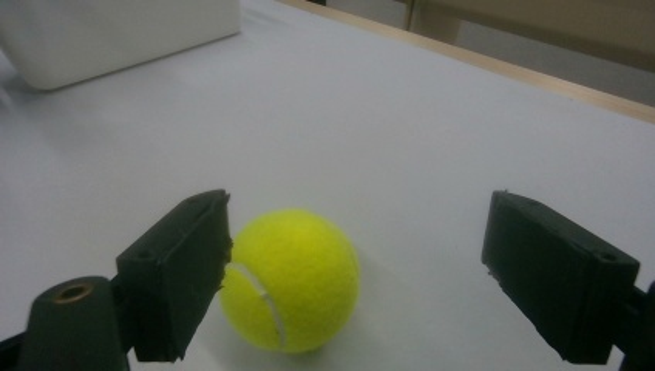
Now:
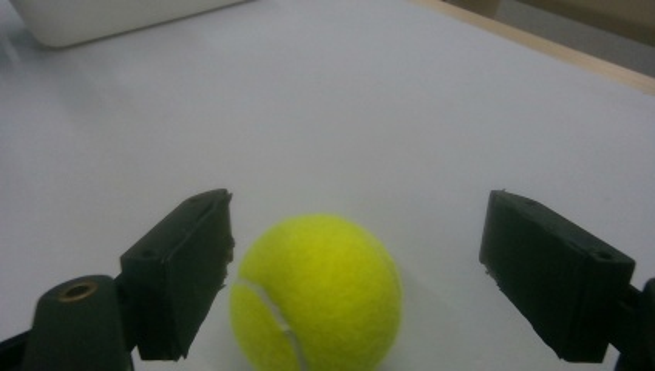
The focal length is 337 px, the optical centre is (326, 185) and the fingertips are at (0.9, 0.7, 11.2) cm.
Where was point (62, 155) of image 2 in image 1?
[55, 181]
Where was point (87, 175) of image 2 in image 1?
[78, 195]
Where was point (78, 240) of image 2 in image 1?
[72, 249]
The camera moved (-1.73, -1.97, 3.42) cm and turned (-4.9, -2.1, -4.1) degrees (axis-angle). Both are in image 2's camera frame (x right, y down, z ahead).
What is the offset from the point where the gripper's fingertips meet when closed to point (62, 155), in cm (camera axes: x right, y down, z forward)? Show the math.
In image 1: (55, 181)
Lens distortion: small
With the camera's turn undone = (55, 181) rotated by (4.9, 2.1, 4.1) degrees = (75, 134)
Disparity in y = 134 - 155 = -21 px
Pixels from centre = 134 - 185 = -51 px
Depth = (focal length · move down - pixels from centre · move ahead) / disparity = (337 · (-1.97) - (-51) · 3.42) / (-21) = (-663.89 - (-174.42)) / (-21) = -489.47 / (-21) = 23.3 cm
Right of the camera ≈ -18.5 cm
Down from the camera ≈ -2.1 cm
Offset = (right, down, depth) - fingertips = (-18.5, -2.1, 23.3) - (0.9, 0.7, 11.2) = (-19.4, -2.8, 12.1) cm
Is that point where the fingertips would close? no
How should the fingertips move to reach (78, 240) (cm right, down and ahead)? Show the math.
In image 1: (72, 249)
Lens distortion: small
With the camera's turn undone = (72, 249) rotated by (4.9, 2.1, 4.1) degrees = (91, 201)
Disparity in y = 201 - 240 = -39 px
Pixels from centre = 201 - 185 = 16 px
Depth = (focal length · move down - pixels from centre · move ahead) / disparity = (337 · (-1.97) - 16 · 3.42) / (-39) = (-663.89 - 54.72) / (-39) = -718.61 / (-39) = 18.4 cm
Right of the camera ≈ -13.7 cm
Down from the camera ≈ 3.1 cm
Offset = (right, down, depth) - fingertips = (-13.7, 3.1, 18.4) - (0.9, 0.7, 11.2) = (-14.6, 2.4, 7.2) cm
Is that point where the fingertips would close? no
